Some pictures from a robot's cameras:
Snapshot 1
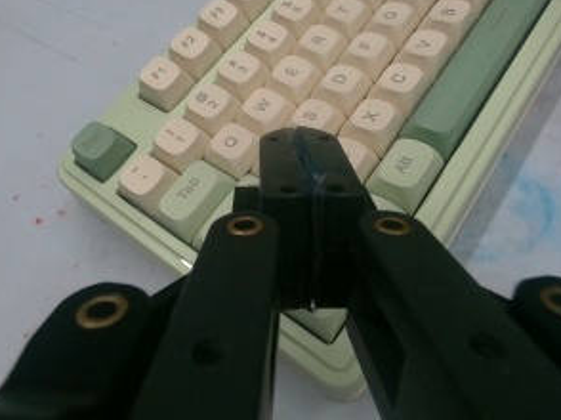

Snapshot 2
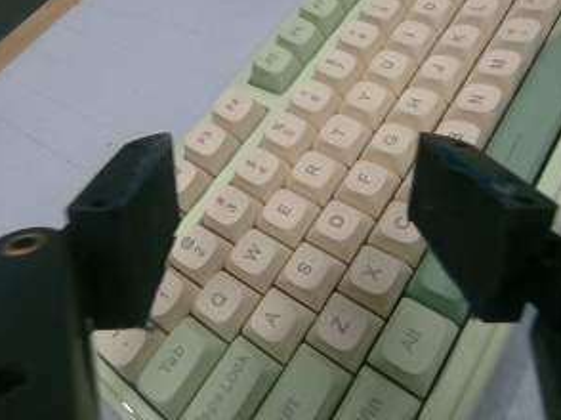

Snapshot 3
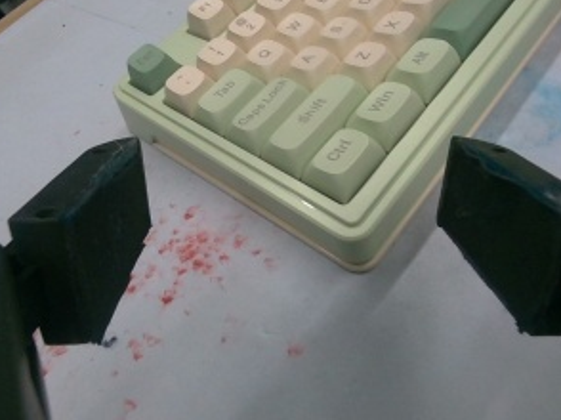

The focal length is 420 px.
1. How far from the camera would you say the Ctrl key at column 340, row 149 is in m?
0.130
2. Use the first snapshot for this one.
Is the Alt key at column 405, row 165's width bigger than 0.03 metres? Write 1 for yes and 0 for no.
0
